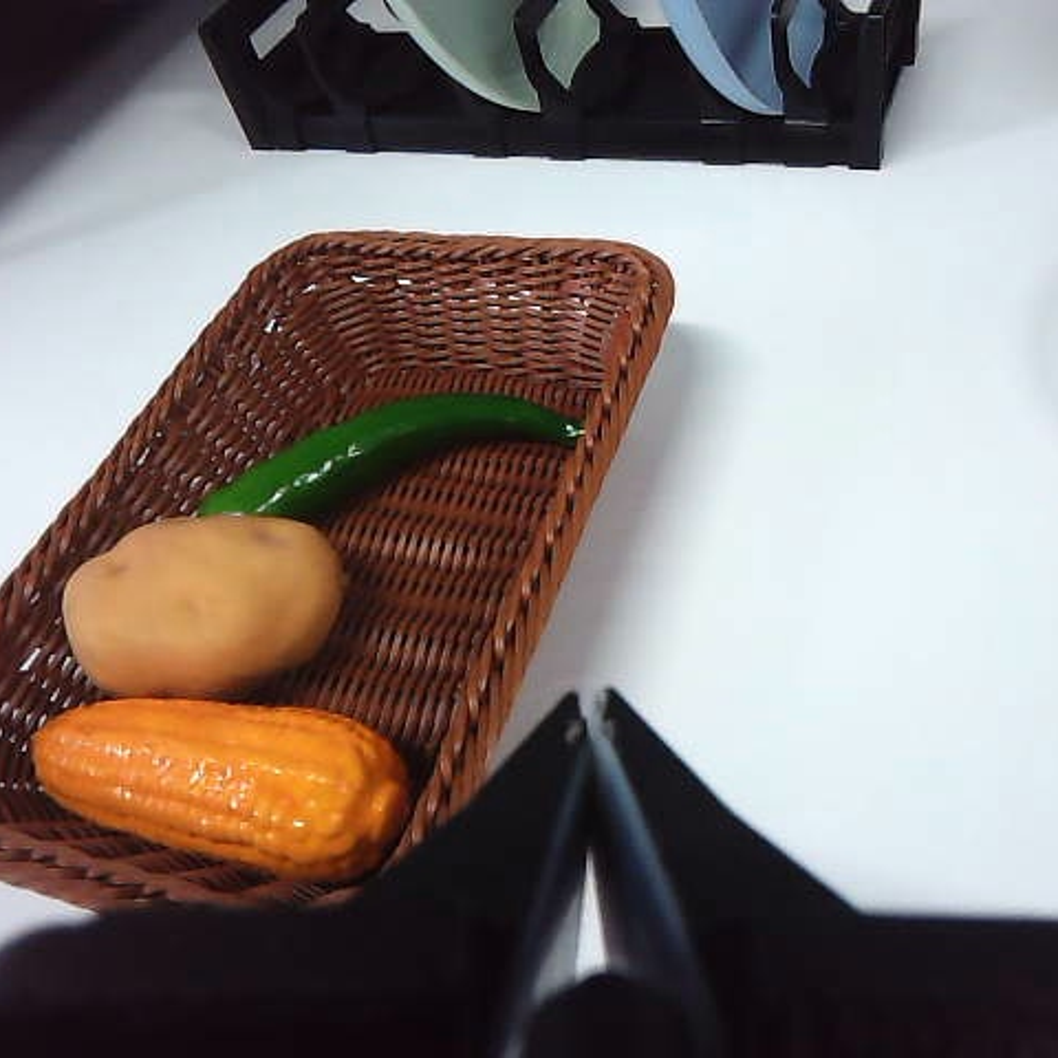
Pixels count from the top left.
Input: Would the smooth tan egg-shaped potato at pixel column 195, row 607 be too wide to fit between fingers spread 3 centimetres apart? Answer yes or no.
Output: Yes
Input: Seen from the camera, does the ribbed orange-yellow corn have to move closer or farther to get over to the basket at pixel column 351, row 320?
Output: Farther
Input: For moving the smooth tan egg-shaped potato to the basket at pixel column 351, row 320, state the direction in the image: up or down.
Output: Up
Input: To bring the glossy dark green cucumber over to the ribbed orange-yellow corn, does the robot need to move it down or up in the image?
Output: Down
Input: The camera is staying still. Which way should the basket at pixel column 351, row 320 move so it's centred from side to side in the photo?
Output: Right
